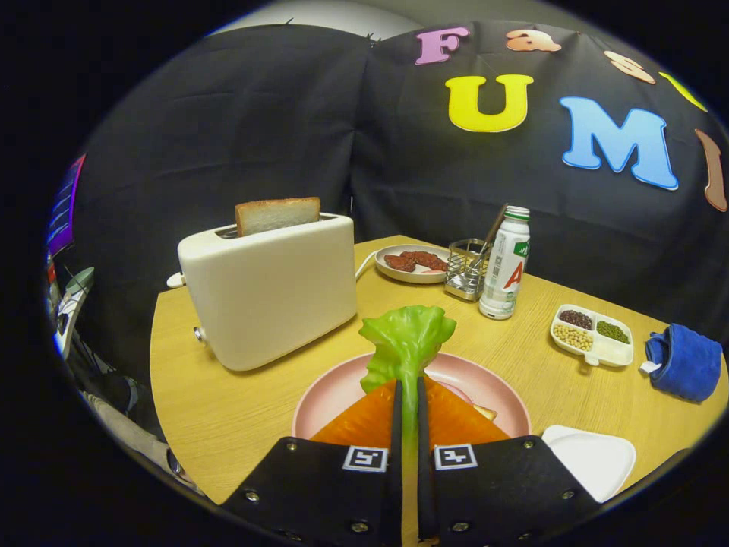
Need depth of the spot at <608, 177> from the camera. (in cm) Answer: 36.1
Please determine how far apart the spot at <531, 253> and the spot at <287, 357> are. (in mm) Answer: 691
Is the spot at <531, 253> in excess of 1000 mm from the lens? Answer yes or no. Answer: no
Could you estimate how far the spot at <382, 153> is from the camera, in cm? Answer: 95.1
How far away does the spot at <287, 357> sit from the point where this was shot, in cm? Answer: 30.7
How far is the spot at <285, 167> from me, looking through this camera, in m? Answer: 0.924
